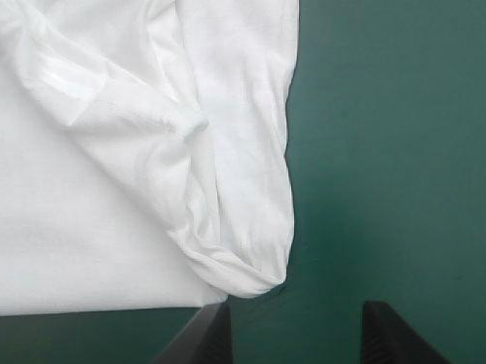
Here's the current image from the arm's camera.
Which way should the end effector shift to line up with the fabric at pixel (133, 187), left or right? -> Easy: left.
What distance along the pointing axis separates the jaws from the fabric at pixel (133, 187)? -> About 16.9 centimeters, forward only.
